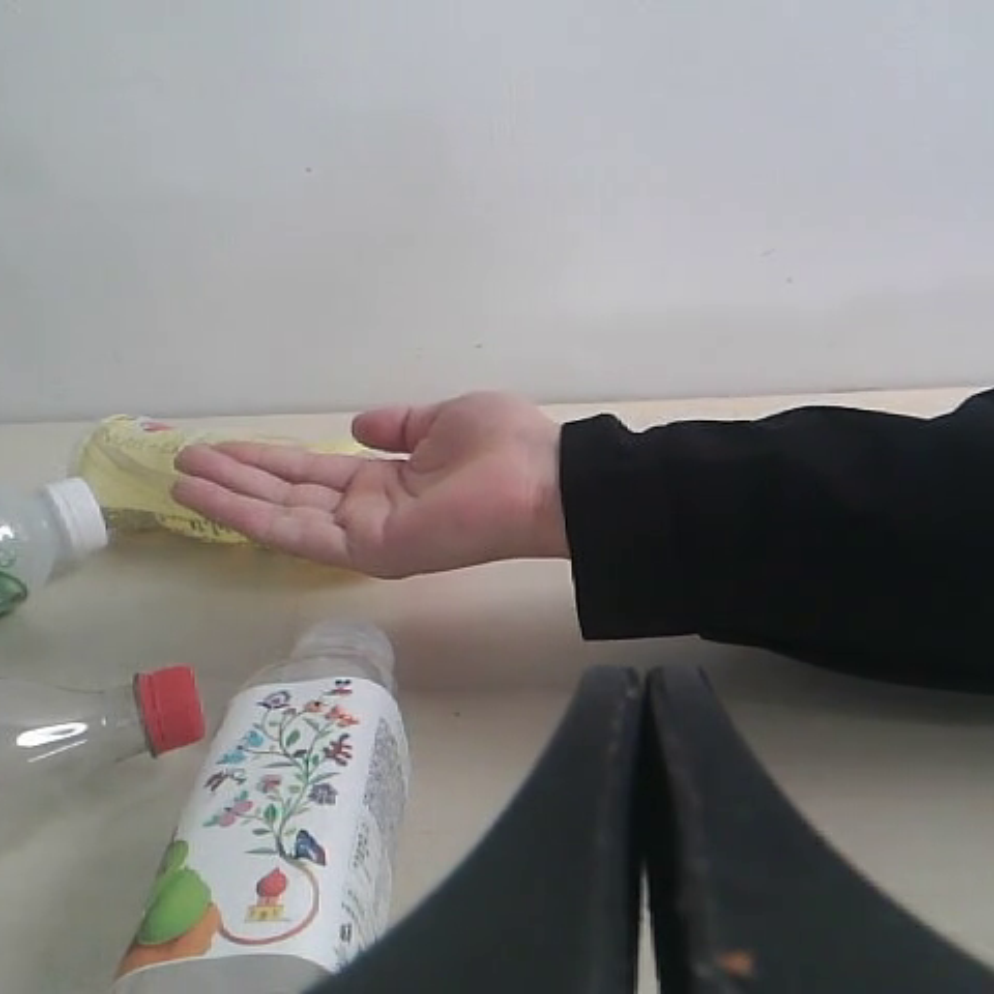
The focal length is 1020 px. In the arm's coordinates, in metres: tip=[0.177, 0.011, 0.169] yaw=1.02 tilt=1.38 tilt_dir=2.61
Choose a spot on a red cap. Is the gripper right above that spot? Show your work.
Red cap: at (166, 692)
Where the gripper would land: below the picture
Error right in the picture ≈ -0.185 m
Error up in the picture ≈ 0.203 m
Picture right, in the arm's axes = (cos(yaw), sin(yaw)) = (cos(1.02), sin(1.02)) = (0.523, 0.852)
Picture up, in the arm's axes = (-sin(yaw), cos(yaw)) = (-0.852, 0.523)
Move = error right × picture right + error up × picture up = -0.185 × (0.523, 0.852) + 0.203 × (-0.852, 0.523) = (-0.270, -0.051) m
Goal = tip + move = (0.177, 0.011) + (-0.270, -0.051) = (-0.093, -0.040) m
Length of the move = √((-0.270)² + (-0.051)²) = 0.275 m
Lined up (within 0.02 m)? 0.275 ≥ 0.02, so no
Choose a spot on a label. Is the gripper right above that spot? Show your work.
Label: at (276, 868)
Where the gripper would land: below the picture
Error right in the picture ≈ -0.101 m
Error up in the picture ≈ 0.093 m
Picture right, in the arm's axes = (cos(yaw), sin(yaw)) = (cos(1.02), sin(1.02)) = (0.523, 0.852)
Picture up, in the arm's axes = (-sin(yaw), cos(yaw)) = (-0.852, 0.523)
Move = error right × picture right + error up × picture up = -0.101 × (0.523, 0.852) + 0.093 × (-0.852, 0.523) = (-0.132, -0.037) m
Goal = tip + move = (0.177, 0.011) + (-0.132, -0.037) = (0.045, -0.026) m
Length of the move = √((-0.132)² + (-0.037)²) = 0.137 m
Lined up (within 0.02 m)? 0.137 ≥ 0.02, so no
